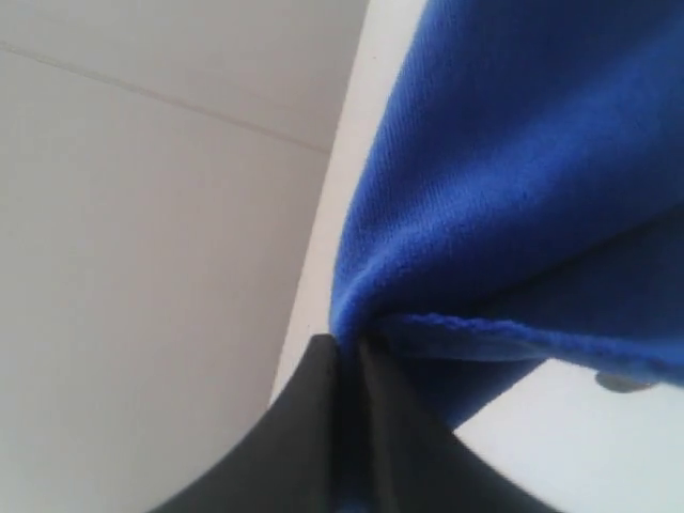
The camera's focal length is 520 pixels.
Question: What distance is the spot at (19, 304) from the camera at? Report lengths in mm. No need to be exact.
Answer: 708 mm, roughly.

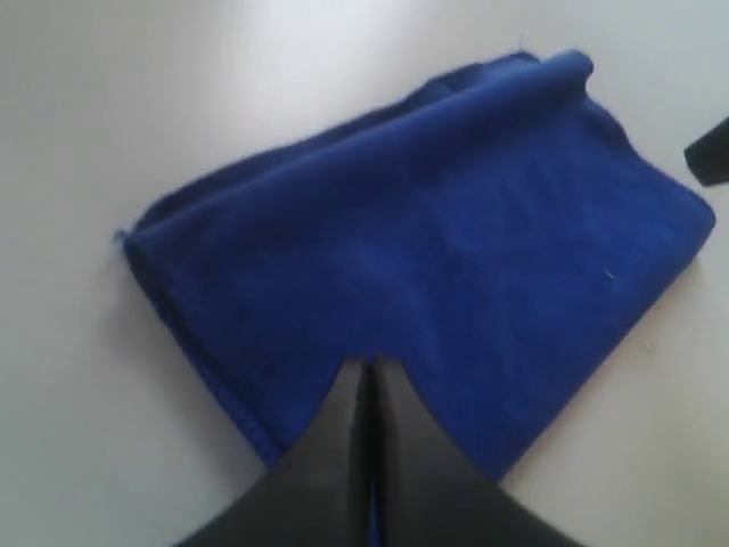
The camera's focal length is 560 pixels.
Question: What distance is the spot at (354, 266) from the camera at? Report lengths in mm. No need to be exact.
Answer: 252 mm, roughly.

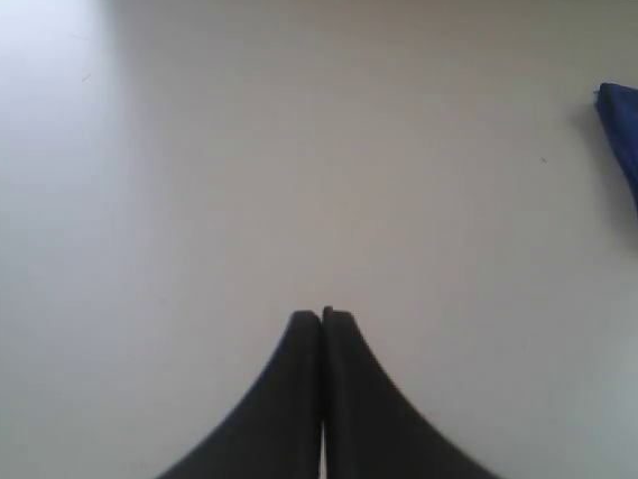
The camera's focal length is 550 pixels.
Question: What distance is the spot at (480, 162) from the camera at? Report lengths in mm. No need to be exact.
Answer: 394 mm, roughly.

